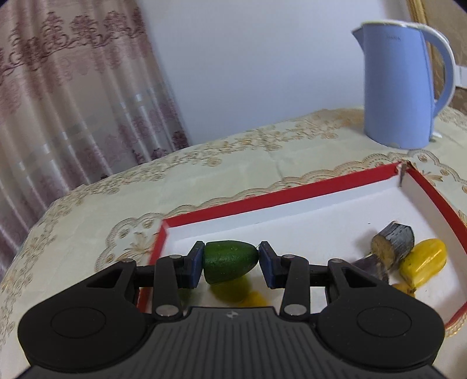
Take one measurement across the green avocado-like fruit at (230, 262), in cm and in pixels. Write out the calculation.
Actual span ≈ 2.5 cm
Edge pixels: (229, 240), (232, 279)
Span in pixels = sqrt((232 - 229)^2 + (279 - 240)^2) = 39 px
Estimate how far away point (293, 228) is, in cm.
23.0
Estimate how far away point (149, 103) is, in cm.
103.8
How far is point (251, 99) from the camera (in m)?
1.009
